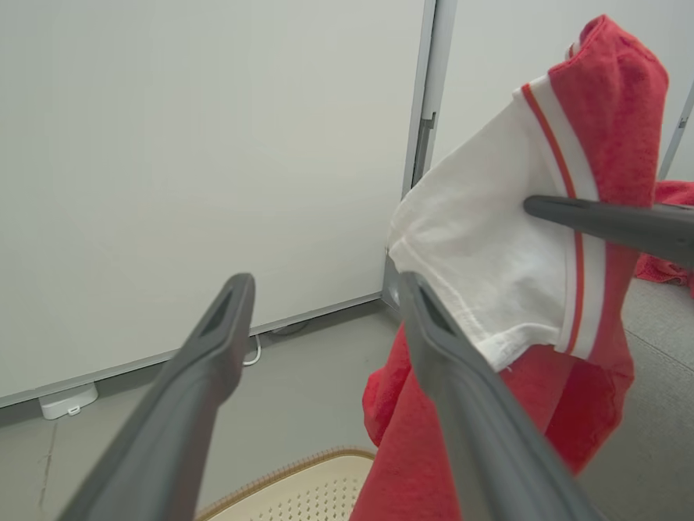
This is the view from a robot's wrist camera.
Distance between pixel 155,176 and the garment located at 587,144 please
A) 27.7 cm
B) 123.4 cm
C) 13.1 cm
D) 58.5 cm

D

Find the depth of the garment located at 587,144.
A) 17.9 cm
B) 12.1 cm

A

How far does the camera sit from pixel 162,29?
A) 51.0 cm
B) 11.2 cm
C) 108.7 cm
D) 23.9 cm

A

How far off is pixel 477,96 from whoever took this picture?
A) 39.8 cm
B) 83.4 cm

B

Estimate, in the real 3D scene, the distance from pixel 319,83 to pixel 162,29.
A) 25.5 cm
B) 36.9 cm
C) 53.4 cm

A

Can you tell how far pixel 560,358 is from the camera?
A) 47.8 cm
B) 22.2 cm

B

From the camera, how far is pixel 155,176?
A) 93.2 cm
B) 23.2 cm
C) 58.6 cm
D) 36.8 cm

C

